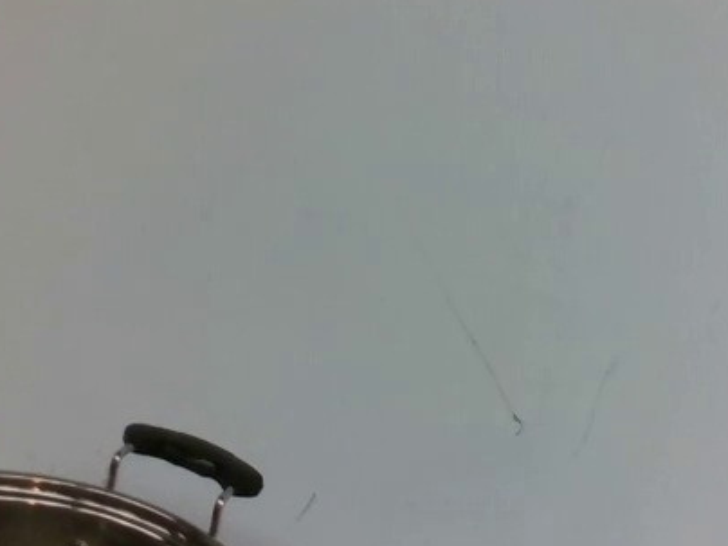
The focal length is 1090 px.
Are the camera and the spot at pixel column 539, row 501 more than 130 cm apart? nope
Given 100 cm, is the spot at pixel column 368, row 328 nearer the camera than that? yep
In this picture, how far from the camera is the spot at pixel column 40, row 404? Use a full sentence. The camera is separated from the spot at pixel column 40, row 404 by 74.0 cm.
Kindly provide the distance between the spot at pixel column 539, row 501 and the spot at pixel column 368, row 328. Use a full sentence. The segment joining the spot at pixel column 539, row 501 and the spot at pixel column 368, row 328 has a length of 13.8 cm.
How far into the scene is the spot at pixel column 698, row 85, counting from the camera? Use a full sentence. From the lens, the spot at pixel column 698, row 85 is about 53.0 cm away.
Along the viewing direction, how far away is the spot at pixel column 438, row 209? Use a full sentence. The camera depth at the spot at pixel column 438, row 209 is 59.9 cm.
